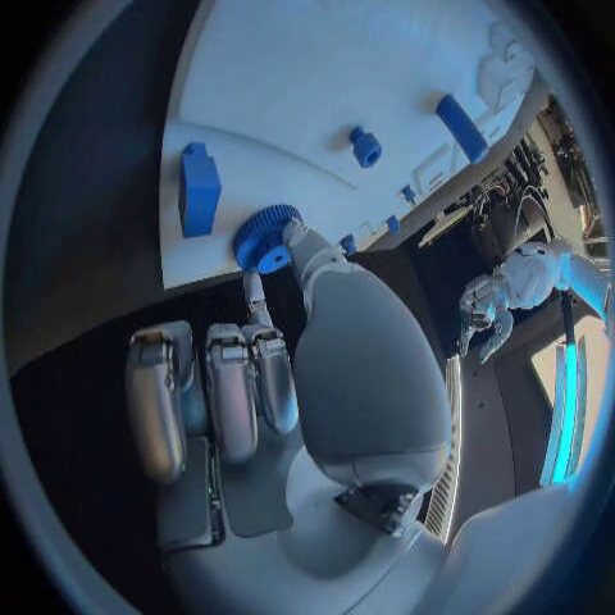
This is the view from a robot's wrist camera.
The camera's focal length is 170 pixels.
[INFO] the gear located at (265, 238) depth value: 12 cm
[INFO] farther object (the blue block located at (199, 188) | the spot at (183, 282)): the spot at (183, 282)
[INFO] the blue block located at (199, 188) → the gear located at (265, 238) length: 7 cm
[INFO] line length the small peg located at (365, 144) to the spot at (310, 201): 7 cm
